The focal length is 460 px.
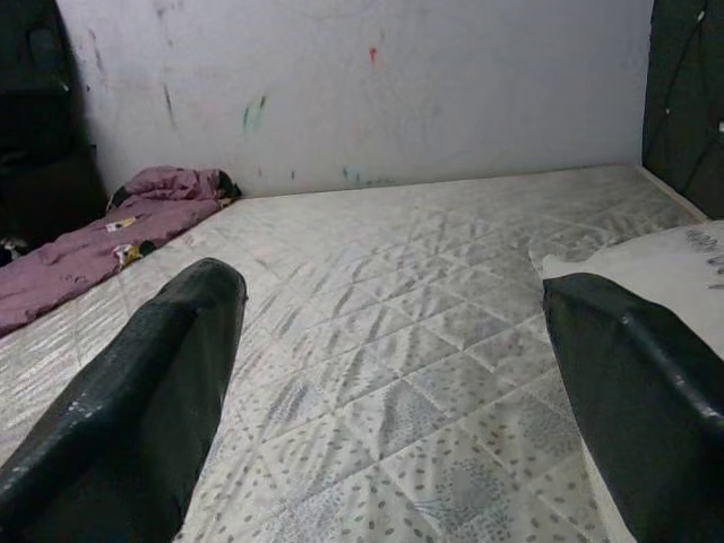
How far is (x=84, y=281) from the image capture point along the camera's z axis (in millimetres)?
1087

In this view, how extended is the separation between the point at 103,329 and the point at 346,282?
468 millimetres

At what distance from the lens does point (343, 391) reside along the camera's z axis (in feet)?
1.905

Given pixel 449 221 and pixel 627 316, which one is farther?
pixel 449 221

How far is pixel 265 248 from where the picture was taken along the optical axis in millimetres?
1123

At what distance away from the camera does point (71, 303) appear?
1.011 metres

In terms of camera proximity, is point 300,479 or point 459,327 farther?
point 459,327

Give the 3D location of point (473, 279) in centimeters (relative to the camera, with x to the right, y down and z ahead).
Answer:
(19.5, 2.5, 80.5)

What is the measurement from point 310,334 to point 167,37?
1278mm

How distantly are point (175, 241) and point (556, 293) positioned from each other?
52.58 inches

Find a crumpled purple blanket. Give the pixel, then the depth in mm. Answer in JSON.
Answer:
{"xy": [102, 231], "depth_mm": 1437}

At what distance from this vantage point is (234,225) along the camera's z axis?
4.453ft

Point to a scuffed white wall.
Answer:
(375, 78)

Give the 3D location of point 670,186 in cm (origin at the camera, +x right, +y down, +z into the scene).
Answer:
(69.7, -18.1, 103.5)

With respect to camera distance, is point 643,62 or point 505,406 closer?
point 505,406

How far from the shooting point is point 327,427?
1.734 ft

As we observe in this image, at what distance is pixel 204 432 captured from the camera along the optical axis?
79 mm

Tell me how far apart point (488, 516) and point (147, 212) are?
1463 mm

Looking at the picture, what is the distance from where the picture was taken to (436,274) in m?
0.845
